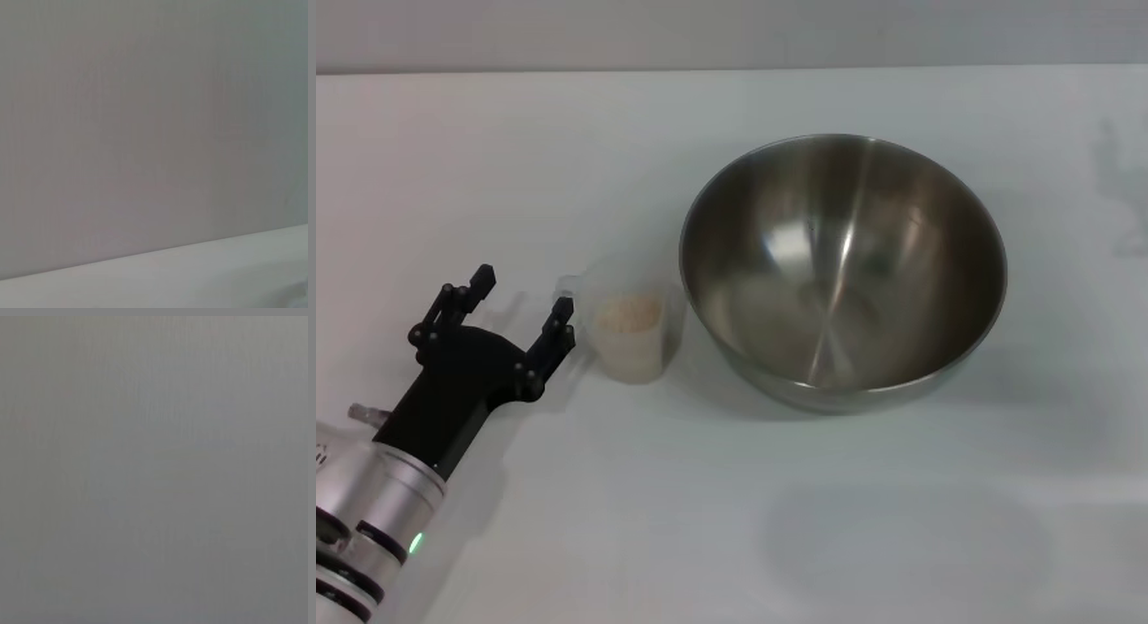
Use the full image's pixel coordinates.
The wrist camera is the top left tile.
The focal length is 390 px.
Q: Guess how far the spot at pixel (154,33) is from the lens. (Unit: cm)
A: 48.9 cm
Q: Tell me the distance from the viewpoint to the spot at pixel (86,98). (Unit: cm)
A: 48.0 cm
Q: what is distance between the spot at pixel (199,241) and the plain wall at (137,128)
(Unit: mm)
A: 200 mm
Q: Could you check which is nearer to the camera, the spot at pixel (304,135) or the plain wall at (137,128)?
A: The plain wall at (137,128)
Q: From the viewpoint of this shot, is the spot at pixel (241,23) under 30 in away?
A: Yes
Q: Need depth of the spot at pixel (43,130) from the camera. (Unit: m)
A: 0.472 m
